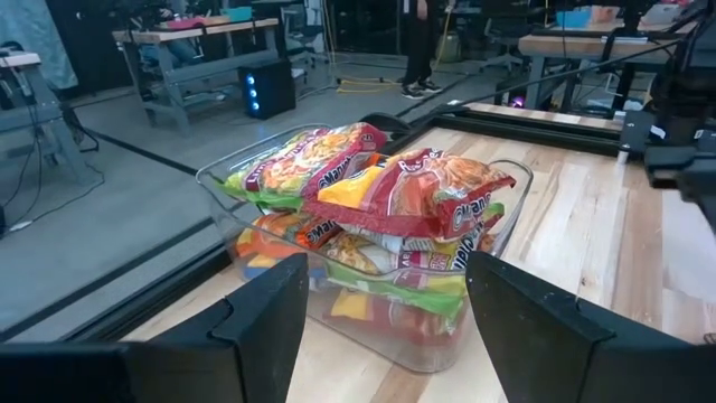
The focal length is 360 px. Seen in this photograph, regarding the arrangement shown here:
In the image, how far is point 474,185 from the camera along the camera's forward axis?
266 millimetres

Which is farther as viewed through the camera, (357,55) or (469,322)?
(357,55)

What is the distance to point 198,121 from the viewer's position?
146.69 inches

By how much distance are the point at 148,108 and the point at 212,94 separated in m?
0.675

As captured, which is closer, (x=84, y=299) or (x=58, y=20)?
(x=84, y=299)

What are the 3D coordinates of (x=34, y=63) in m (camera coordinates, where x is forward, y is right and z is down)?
(2.247, -2.043, -0.887)

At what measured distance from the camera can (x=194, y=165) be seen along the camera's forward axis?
9.126ft

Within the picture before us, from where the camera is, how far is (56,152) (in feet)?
8.637

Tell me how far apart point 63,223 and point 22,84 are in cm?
101.7

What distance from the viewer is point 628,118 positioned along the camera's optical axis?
60.6 centimetres

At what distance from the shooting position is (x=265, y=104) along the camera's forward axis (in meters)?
3.628

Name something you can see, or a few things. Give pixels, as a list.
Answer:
- clear plastic bin [448,337]

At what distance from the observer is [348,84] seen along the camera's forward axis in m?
4.492

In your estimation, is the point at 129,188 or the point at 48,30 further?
the point at 48,30

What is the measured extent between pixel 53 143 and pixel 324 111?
224.1 centimetres

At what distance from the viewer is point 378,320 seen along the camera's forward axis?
0.886 feet

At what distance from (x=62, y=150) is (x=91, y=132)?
126.3cm

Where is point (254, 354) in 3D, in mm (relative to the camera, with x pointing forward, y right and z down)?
(64, -19, 27)
